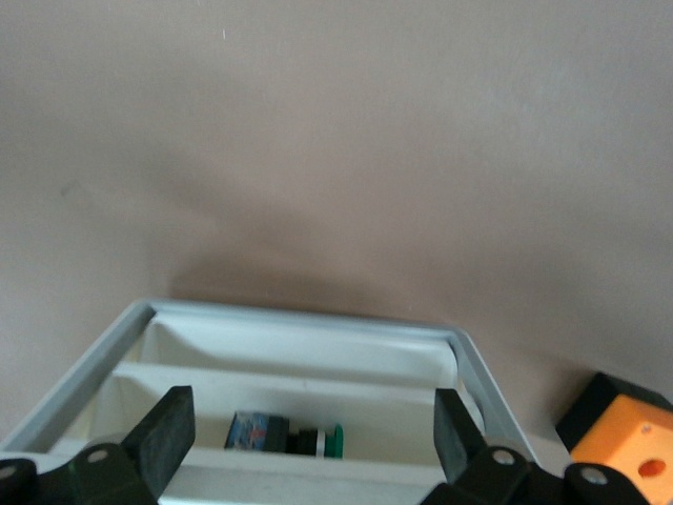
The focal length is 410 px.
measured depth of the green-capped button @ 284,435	27.5 centimeters
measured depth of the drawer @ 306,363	35.0 centimeters
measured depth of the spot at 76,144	31.0 centimeters
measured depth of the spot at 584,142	29.7 centimeters
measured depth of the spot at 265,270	34.4 centimeters
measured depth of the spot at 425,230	32.6 centimeters
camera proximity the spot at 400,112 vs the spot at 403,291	the spot at 400,112
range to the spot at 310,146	30.5 centimeters
